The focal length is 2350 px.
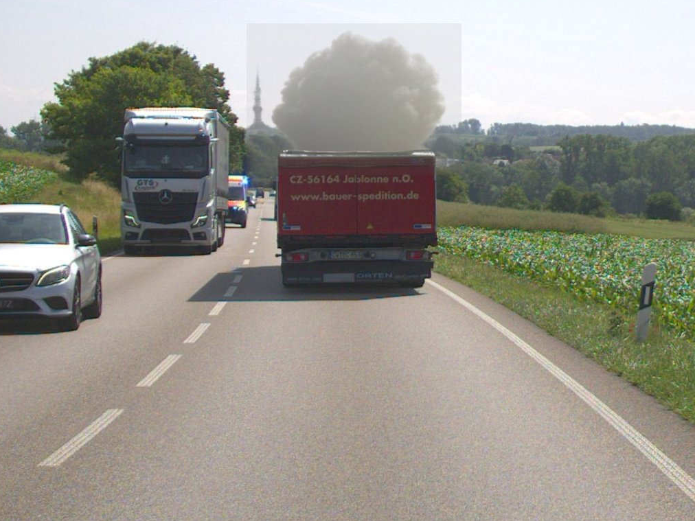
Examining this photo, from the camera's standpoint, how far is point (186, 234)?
6447 centimetres

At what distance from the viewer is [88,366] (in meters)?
21.5

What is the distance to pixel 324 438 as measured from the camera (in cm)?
1504

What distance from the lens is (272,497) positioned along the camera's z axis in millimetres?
12066

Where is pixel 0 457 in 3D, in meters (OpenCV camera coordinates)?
(-2.04, 1.15, 13.99)

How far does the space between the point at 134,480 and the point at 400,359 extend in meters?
9.67

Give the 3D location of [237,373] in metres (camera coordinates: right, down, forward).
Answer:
(-0.96, 0.98, 20.59)

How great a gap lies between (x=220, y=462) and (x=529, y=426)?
2.90 metres

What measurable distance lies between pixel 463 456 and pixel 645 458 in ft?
3.54

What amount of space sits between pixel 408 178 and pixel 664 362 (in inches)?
659

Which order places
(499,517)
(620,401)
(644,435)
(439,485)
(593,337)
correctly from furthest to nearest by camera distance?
1. (593,337)
2. (620,401)
3. (644,435)
4. (439,485)
5. (499,517)

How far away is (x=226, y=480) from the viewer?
12.9m

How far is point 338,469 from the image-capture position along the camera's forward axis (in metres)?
13.3

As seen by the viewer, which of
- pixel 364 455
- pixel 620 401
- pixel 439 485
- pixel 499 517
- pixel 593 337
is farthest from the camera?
pixel 593 337

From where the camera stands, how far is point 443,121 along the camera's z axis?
36.7 meters

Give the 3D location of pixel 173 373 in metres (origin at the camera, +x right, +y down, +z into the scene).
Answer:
(-1.51, 0.98, 20.55)

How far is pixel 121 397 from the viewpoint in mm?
18136

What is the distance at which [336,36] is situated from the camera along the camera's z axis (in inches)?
1425

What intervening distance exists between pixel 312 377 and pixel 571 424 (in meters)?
4.26

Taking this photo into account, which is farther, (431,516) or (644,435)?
(644,435)

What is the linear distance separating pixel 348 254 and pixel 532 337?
1104 centimetres

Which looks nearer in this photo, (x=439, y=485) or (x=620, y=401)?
(x=439, y=485)

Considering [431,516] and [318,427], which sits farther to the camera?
[318,427]
